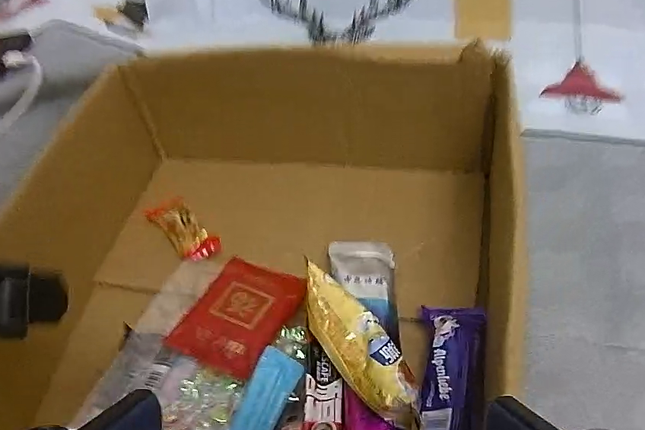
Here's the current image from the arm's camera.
(1) What should the robot do to move the red packet at x=236, y=313 to where the small red-and-gold candy at x=182, y=230 is? Give the distances along the camera's left/right, up/down and forward/back. Give it in centimeters.
Solution: 5.0 cm left, 5.2 cm up, 7.5 cm forward
(2) What horizontal direction, left or right, takes the yellow snack bag at x=357, y=344 to the red packet in this picture?
Solution: Left
(3) quick one: does the purple bar move right or left to get to the small red-and-gold candy?
Solution: Left
